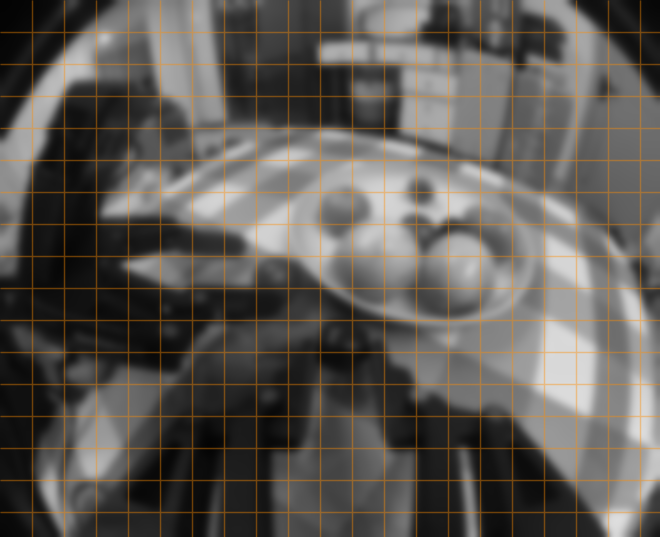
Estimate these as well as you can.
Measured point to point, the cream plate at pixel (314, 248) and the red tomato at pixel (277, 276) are 0.054m apart.
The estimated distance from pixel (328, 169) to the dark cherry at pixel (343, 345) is 0.287m.
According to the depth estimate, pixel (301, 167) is 0.343m from the camera.
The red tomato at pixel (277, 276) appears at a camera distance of 0.166m.
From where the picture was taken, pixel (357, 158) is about 0.360m away.
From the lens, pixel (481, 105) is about 1.101m away.
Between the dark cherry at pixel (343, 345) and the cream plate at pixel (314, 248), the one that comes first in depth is the dark cherry.
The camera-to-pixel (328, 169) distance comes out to 0.334m.
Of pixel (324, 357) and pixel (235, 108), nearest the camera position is pixel (324, 357).
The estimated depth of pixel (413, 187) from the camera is 0.252m.
